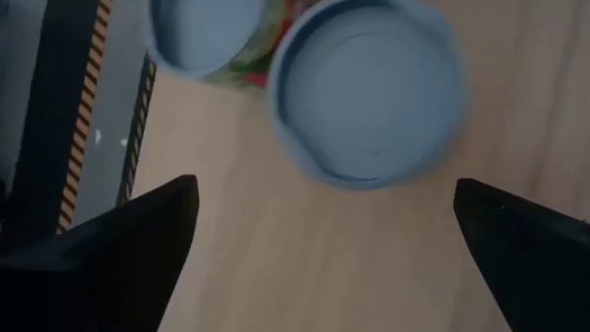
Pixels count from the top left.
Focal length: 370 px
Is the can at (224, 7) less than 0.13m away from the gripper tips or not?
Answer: Yep
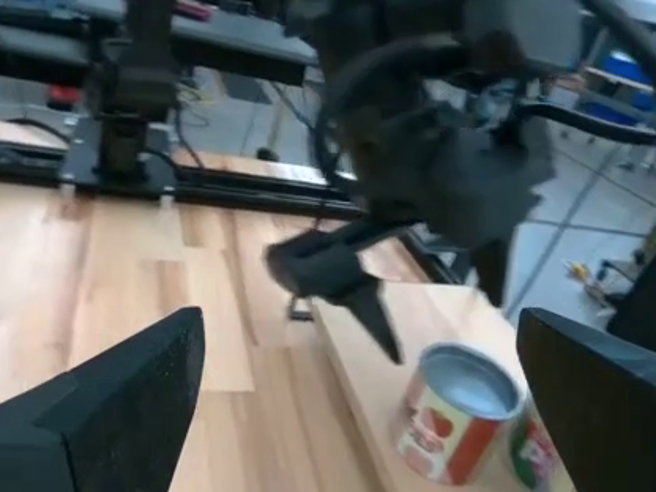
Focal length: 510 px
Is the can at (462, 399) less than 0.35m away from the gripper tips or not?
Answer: Yep
